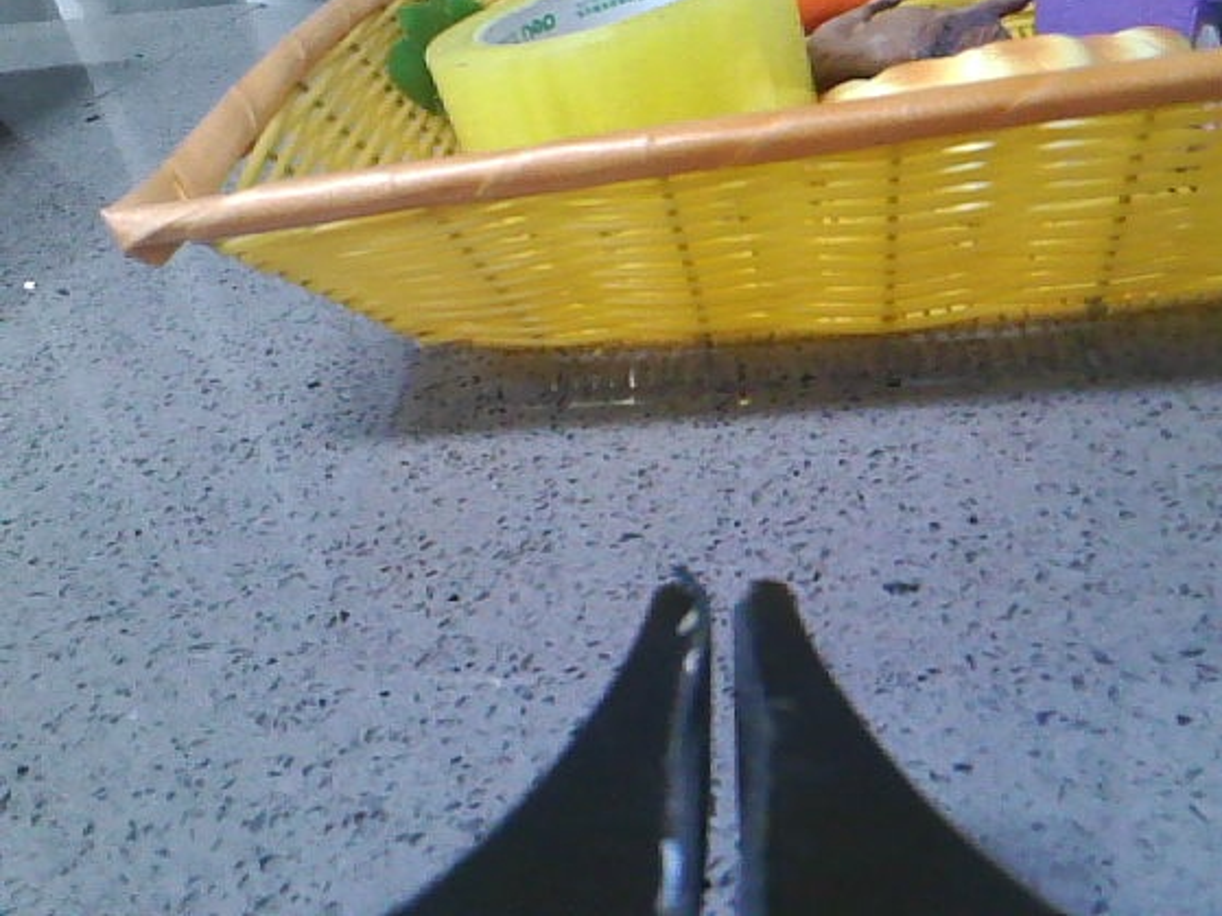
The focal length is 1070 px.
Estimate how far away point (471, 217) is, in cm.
21.5
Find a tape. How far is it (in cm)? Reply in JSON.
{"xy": [678, 36], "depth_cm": 28.6}
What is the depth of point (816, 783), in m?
0.08
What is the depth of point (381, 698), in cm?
18.6
